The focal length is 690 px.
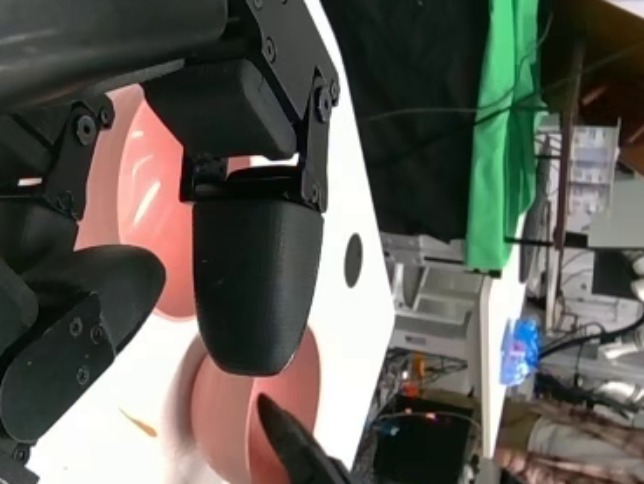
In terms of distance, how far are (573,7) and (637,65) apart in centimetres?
16.4

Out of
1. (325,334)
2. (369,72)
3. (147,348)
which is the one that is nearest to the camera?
(147,348)

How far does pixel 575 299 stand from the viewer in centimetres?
303.4

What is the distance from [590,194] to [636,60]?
21.1 centimetres

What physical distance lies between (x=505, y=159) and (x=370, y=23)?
286 millimetres

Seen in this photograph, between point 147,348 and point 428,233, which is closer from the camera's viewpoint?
point 147,348

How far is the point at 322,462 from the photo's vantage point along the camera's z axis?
0.38m

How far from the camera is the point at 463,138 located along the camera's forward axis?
100.8cm

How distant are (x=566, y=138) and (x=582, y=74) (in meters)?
0.16

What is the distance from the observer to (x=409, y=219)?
1149 mm

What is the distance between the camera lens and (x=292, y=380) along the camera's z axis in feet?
1.65

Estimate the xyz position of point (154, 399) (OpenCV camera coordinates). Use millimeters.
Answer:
(-98, 92, 399)

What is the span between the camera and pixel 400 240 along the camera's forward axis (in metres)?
1.19

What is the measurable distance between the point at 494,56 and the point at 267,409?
65.0 centimetres

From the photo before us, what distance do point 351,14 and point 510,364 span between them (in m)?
0.85

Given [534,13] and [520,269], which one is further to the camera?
[520,269]

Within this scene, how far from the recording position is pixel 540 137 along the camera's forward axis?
4.126 ft

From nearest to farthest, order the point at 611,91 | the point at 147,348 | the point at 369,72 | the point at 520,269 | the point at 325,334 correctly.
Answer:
the point at 147,348, the point at 325,334, the point at 369,72, the point at 611,91, the point at 520,269

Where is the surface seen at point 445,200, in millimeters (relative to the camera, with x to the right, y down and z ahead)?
(188, -65, 1097)

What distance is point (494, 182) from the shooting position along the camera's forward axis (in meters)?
1.05

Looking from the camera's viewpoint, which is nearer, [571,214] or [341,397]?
[341,397]

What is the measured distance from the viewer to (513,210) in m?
1.15

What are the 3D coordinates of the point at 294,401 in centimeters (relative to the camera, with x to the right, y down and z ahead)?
(-2.1, 11.4, 50.4)
